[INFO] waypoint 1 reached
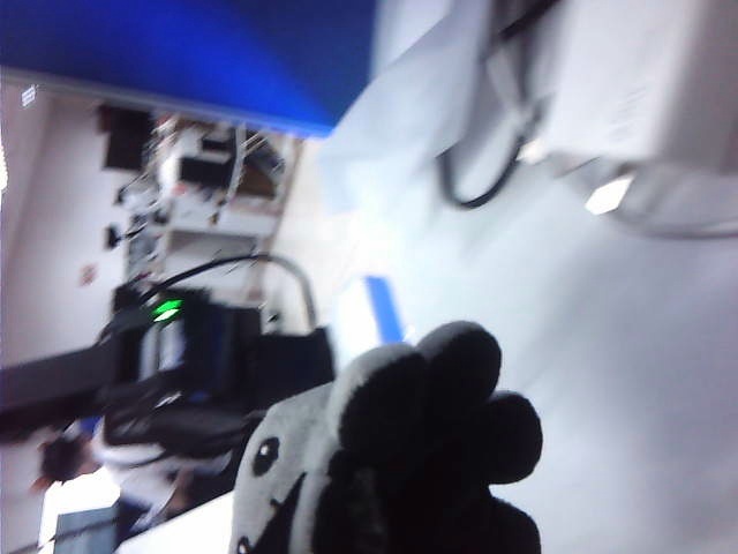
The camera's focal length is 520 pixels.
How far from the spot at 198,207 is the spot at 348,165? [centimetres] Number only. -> 351
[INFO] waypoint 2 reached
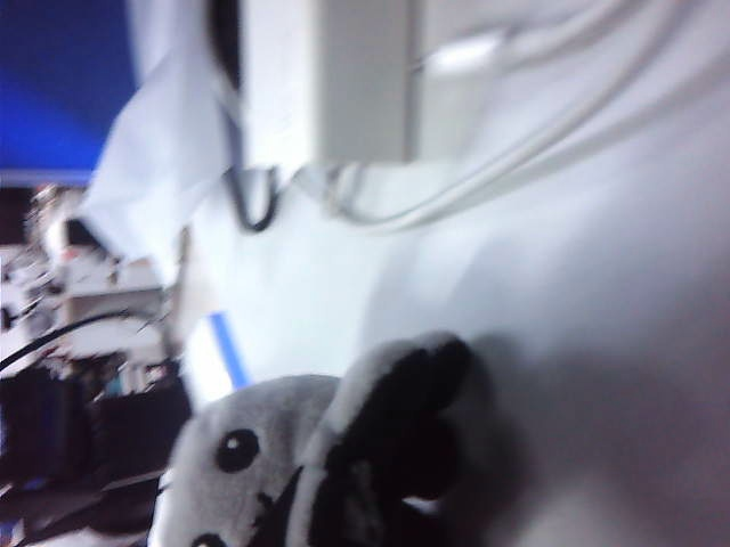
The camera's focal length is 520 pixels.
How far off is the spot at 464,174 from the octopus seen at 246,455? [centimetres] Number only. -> 8
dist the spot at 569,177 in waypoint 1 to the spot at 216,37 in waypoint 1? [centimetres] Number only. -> 24
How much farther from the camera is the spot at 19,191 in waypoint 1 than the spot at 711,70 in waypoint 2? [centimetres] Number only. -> 392
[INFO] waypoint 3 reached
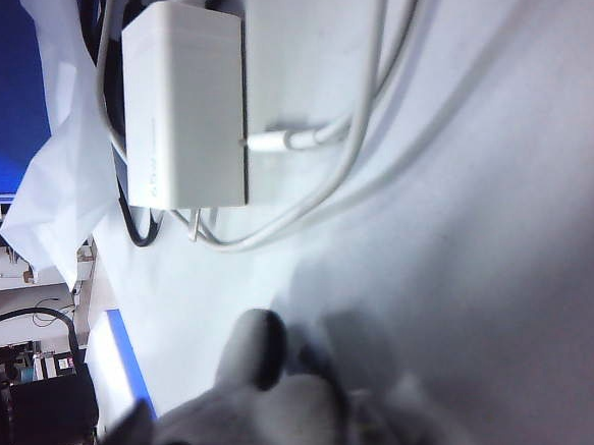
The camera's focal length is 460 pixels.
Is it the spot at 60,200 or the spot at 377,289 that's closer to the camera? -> spot at 377,289
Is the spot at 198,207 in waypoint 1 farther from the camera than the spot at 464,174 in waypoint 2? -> Yep.
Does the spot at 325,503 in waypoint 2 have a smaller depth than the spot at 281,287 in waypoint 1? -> Yep.
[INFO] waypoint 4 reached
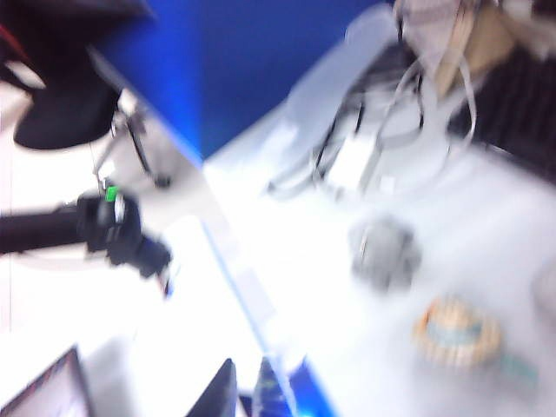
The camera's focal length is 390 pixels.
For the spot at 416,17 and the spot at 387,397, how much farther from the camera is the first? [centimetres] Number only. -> 16
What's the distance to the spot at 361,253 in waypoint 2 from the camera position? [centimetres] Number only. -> 17
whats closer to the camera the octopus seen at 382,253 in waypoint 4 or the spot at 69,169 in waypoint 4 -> octopus seen at 382,253 in waypoint 4
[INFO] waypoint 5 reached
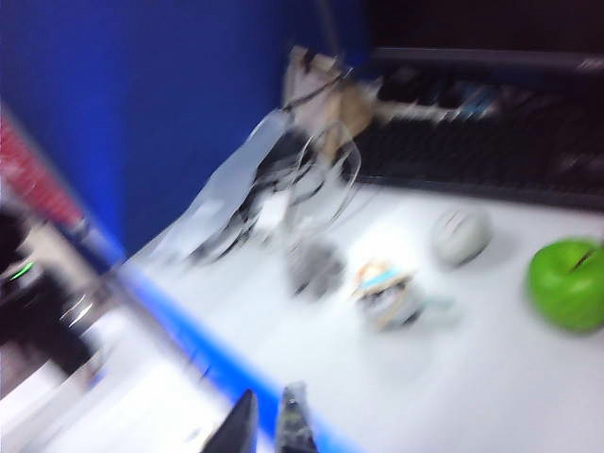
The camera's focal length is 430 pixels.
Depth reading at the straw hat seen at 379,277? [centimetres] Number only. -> 45
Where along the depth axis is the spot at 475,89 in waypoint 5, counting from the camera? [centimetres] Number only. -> 70
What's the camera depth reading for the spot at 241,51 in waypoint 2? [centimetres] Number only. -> 19
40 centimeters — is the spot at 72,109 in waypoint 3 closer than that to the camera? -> Yep.
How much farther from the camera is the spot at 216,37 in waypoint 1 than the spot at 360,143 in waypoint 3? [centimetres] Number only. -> 21
